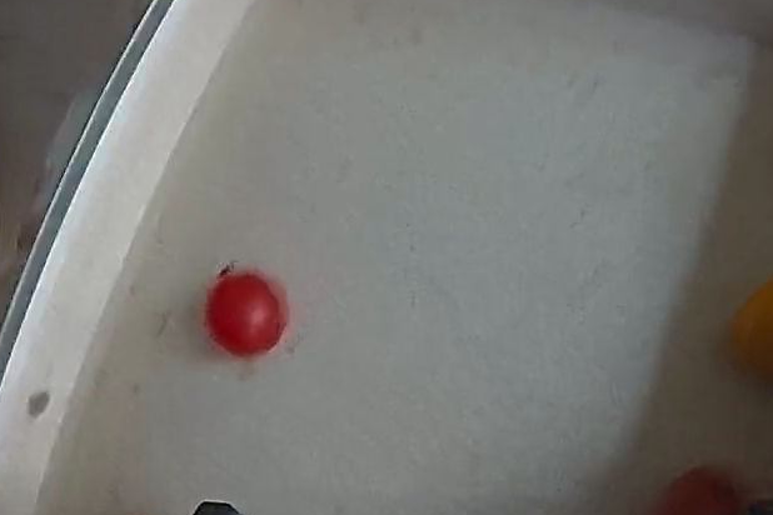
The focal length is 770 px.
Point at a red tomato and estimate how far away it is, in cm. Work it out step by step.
Position in the image: (245, 316)
Edge pixels: (232, 354), (259, 272)
Size in the image = sqrt((259 - 232)**2 + (354 - 272)**2) = 86 px
Real size ~ 2.1 cm
Depth = focal length * real size / size in the image = 770 * 2.1 / 86 = 18.8 cm
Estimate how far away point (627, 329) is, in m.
0.167
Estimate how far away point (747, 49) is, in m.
0.172
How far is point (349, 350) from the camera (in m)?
0.188
